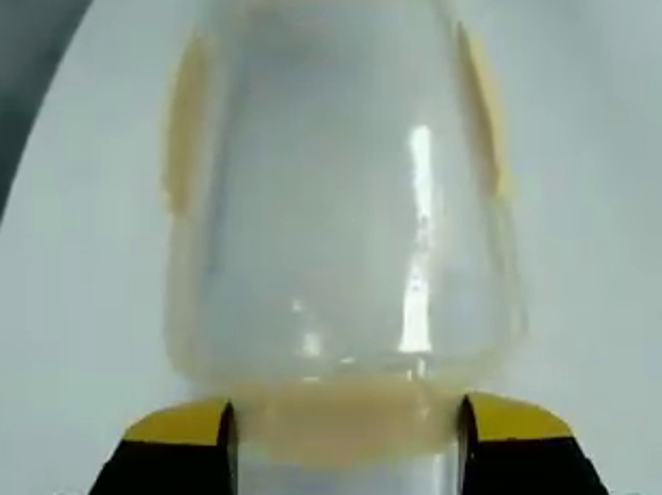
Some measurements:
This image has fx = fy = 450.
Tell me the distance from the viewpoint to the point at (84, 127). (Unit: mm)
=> approximately 245 millimeters
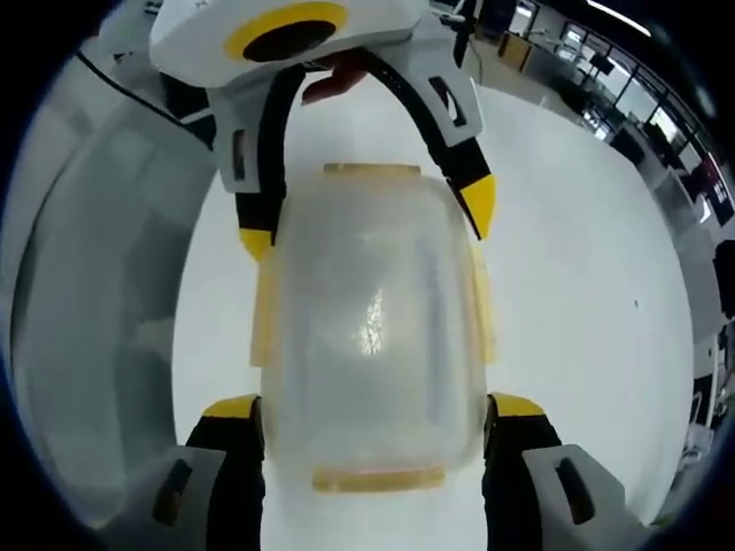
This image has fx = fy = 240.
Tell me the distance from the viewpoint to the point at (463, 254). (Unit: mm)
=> approximately 166 millimeters
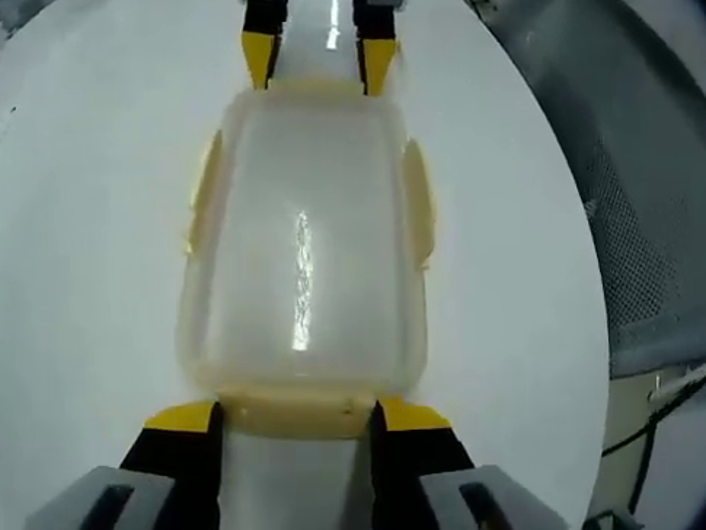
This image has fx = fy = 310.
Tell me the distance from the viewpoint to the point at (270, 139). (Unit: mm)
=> approximately 164 millimeters
